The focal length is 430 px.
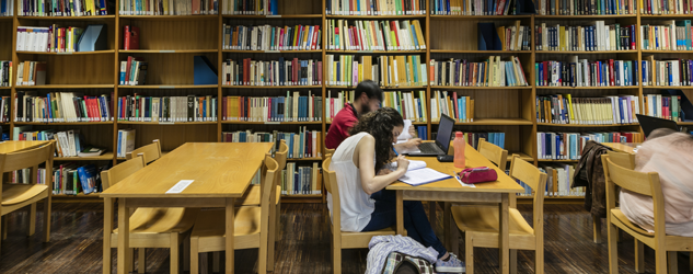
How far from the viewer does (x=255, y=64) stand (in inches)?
171

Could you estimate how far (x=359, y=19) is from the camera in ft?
14.8

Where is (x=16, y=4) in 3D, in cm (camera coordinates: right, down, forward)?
(-328, -131, 432)

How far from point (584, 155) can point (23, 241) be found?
4249 millimetres

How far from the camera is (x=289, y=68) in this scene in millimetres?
4359

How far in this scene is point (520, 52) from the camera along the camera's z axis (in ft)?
14.1

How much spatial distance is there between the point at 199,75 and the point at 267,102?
0.77m

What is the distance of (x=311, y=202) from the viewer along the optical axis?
4.47 metres

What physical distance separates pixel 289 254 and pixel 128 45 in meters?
2.87

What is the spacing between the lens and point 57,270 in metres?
2.70

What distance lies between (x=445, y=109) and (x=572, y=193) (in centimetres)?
156

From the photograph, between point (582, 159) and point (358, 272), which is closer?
point (358, 272)

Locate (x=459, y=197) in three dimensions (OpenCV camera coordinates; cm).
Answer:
(54, 29, 207)

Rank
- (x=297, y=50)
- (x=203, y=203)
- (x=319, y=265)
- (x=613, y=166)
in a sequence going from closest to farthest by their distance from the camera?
1. (x=203, y=203)
2. (x=613, y=166)
3. (x=319, y=265)
4. (x=297, y=50)

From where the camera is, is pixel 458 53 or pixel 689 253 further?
pixel 458 53

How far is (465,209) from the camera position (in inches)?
98.7

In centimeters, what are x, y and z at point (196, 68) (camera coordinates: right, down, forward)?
(-154, -70, 444)

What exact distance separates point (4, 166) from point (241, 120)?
2.02 m

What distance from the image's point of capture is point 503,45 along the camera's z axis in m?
4.37

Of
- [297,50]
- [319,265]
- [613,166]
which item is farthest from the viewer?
[297,50]

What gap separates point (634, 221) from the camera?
231cm

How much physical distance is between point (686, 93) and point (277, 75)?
4.39 m
